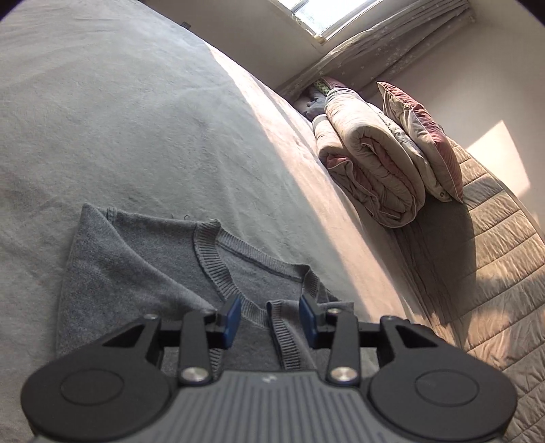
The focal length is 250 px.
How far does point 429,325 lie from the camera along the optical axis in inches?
27.61

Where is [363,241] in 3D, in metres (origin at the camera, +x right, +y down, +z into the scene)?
(0.272, 0.002, 0.694)

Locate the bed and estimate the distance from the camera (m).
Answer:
[143,112], 0.301 m

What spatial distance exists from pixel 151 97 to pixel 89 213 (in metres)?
0.279

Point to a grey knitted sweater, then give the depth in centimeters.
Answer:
(143, 273), 16.7 centimeters

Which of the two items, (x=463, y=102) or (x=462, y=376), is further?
(x=463, y=102)

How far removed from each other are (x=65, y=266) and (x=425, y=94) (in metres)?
2.263

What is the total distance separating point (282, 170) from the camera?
0.547 meters

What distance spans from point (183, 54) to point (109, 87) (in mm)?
450

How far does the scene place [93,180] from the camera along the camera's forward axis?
7.57 inches

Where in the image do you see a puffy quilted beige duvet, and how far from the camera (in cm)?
(371, 167), 84.6 cm

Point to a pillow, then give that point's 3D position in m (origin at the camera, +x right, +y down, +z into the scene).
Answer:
[422, 136], at (0.606, -0.406, 0.807)

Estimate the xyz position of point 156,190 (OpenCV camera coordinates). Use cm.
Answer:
(-11.9, -5.3, 25.1)

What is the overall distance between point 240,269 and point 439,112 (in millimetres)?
1872

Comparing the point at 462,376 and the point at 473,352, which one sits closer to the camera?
the point at 462,376

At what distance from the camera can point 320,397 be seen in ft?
0.172

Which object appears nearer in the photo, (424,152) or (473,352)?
(473,352)

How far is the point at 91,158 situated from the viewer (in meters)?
0.200

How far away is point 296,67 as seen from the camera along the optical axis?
1838 millimetres

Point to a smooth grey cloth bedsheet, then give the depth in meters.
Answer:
(119, 119), 0.257 meters

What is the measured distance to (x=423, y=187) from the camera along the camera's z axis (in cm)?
90.6

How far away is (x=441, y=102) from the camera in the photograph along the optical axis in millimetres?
1336
